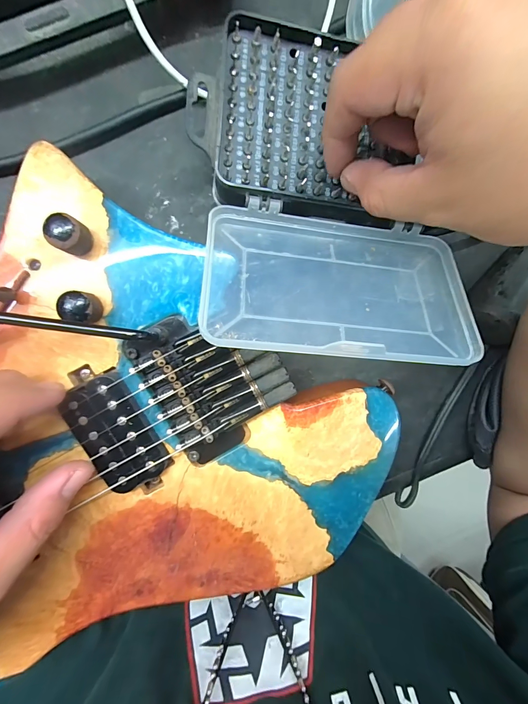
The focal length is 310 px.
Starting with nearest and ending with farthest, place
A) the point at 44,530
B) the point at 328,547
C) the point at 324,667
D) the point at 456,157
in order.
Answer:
the point at 456,157, the point at 44,530, the point at 324,667, the point at 328,547

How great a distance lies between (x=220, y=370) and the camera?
0.182 m

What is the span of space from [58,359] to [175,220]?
12.0 centimetres

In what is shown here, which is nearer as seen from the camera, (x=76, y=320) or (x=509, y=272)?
(x=76, y=320)

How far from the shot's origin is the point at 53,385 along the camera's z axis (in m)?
0.158

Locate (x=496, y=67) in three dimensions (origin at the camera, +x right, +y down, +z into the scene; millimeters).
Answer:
(70, -85, 94)

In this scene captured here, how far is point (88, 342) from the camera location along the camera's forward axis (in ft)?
0.589

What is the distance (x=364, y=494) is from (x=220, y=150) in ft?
0.757

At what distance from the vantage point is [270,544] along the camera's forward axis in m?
0.203

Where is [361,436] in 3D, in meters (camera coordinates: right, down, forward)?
(0.065, 0.056, 0.204)

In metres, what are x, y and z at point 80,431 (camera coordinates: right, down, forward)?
(-0.103, 0.045, 0.177)

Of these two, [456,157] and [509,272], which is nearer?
[456,157]

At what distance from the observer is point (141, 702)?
6.39 inches

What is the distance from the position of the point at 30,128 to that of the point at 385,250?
9.69 inches

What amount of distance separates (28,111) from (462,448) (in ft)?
1.309

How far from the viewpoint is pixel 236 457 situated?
195 mm

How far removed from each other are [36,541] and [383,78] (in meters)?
0.247

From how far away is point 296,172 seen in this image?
7.43 inches

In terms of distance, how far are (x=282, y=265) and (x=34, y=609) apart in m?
0.258

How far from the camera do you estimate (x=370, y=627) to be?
0.620ft

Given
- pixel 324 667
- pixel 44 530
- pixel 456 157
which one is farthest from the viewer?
pixel 324 667

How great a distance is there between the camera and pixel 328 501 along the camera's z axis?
0.674ft

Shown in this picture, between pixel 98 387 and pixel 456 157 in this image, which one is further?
pixel 98 387
